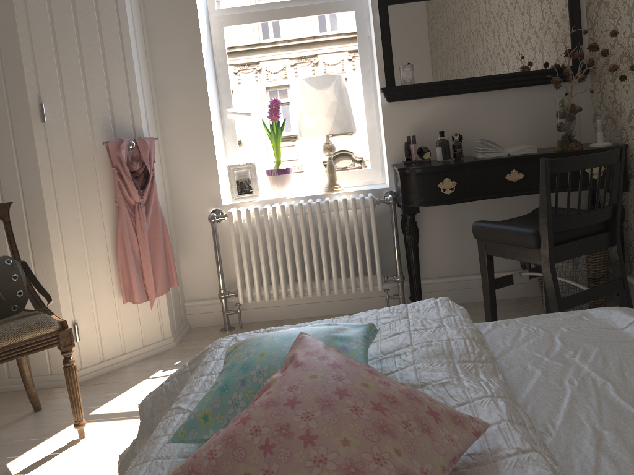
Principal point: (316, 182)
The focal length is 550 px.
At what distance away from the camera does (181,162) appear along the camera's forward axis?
3.09 meters

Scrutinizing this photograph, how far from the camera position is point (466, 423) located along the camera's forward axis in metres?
0.83

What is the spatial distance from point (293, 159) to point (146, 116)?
0.90 meters

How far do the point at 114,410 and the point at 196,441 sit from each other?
153 centimetres

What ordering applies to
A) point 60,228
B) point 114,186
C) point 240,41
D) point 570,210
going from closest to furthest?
point 570,210 → point 60,228 → point 114,186 → point 240,41

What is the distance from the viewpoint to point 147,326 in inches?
110

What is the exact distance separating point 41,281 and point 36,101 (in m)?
0.82

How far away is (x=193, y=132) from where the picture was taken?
3.07 meters

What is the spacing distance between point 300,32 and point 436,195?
4.34 ft

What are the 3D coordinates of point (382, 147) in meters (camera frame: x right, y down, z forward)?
(0.39, -0.21, 3.29)

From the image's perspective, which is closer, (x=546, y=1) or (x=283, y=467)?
(x=283, y=467)

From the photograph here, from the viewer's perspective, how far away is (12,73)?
95.6 inches

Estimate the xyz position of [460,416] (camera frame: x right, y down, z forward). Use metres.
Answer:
(0.22, 0.36, 0.83)

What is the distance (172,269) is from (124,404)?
2.47 feet

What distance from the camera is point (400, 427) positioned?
0.75 meters

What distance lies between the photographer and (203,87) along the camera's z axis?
3.04m

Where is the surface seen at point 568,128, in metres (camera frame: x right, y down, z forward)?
(1.25, -0.27, 2.70)

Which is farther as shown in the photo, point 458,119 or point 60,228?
point 458,119

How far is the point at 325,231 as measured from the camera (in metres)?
3.09

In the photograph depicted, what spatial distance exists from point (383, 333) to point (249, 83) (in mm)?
2246

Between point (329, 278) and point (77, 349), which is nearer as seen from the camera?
point (77, 349)

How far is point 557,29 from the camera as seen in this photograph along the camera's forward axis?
115 inches

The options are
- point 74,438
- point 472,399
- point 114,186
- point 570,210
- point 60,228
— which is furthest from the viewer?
point 114,186
